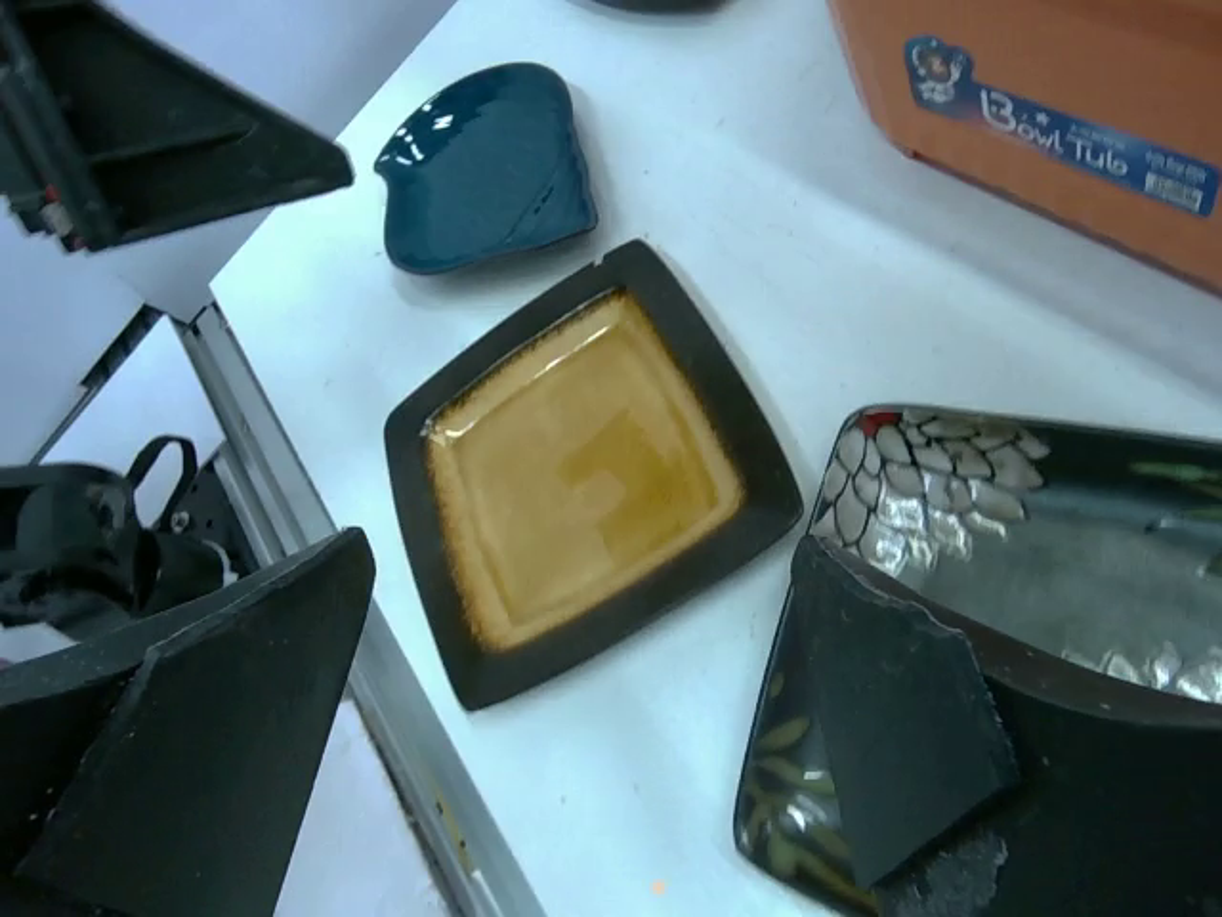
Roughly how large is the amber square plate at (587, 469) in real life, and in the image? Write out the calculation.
Actual span ≈ 19.9 cm
Opposite edges: (413, 568), (735, 373)
Span in the image = √((735 - 413)² + (568 - 373)²) = 376 px
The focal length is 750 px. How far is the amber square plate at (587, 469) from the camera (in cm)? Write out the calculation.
Depth = focal length × actual span / span in the image = 750 × 19.9 / 376 = 39.7 cm
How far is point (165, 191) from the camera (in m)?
0.229
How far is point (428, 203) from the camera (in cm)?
51.3
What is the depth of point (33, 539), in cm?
38.2
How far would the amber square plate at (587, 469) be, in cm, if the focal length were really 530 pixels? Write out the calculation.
Depth = focal length × actual span / span in the image = 530 × 19.9 / 376 = 28.1 cm
